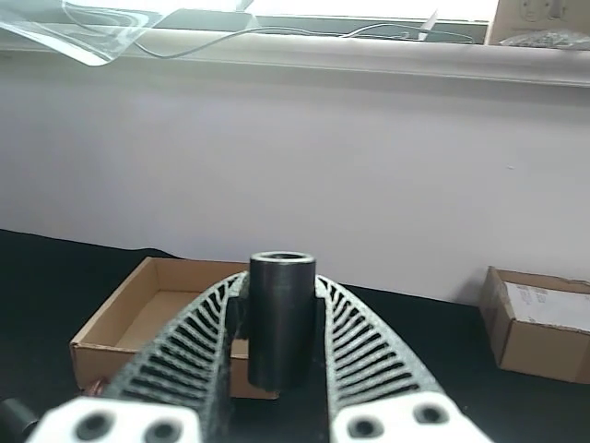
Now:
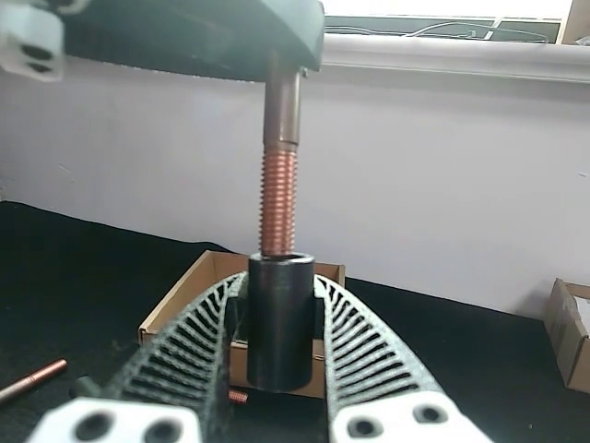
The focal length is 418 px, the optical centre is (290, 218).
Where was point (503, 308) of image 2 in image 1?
[443, 297]
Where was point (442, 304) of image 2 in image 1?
[386, 296]
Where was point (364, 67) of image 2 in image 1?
[305, 67]
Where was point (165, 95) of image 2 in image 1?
[99, 94]
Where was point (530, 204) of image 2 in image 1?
[463, 197]
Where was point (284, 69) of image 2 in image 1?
moved
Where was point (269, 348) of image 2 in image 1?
moved
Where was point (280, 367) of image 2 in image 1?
moved
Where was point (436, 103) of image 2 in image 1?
[374, 103]
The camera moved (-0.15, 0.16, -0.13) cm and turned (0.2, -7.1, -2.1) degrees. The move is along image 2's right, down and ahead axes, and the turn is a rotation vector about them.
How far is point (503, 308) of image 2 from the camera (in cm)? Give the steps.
Same point in image 1: (443, 297)
Lens distortion: small
Without the rotation = (443, 297) rotated by (-0.2, 7.1, 2.1) degrees = (502, 310)
Parallax in y = 310 − 308 = 2 px, too small to triangulate
Depth by eye ≈ 45.9 cm
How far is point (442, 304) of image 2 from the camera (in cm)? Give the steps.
Same point in image 1: (386, 296)
Lens distortion: small
Without the rotation = (386, 296) rotated by (-0.2, 7.1, 2.1) degrees = (439, 305)
Parallax in x = 439 − 442 = -3 px, too small to triangulate
Depth by eye ≈ 47.6 cm
